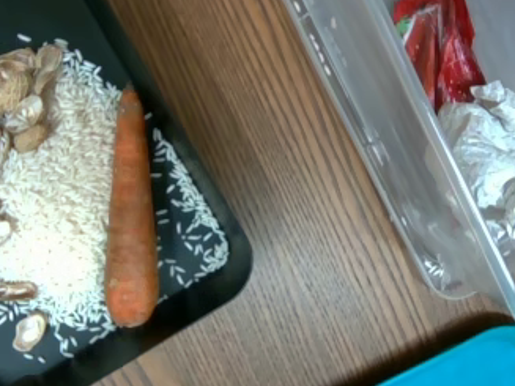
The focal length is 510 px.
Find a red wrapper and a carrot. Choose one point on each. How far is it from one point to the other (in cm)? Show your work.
Red wrapper: pixel (430, 11), depth ≈ 29.0 cm
Carrot: pixel (133, 259), depth ≈ 26.4 cm
Gap across the image ≈ 21.2 cm
Depth gap = 29.0 - 26.4 = 2.6 cm
Straight-line distance = √(gap across the image² + depth gap²) = √(21.2² + 2.6²) = 21.4 cm
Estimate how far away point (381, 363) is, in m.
0.338
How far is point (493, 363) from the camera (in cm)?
35.4
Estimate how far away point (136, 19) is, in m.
0.279
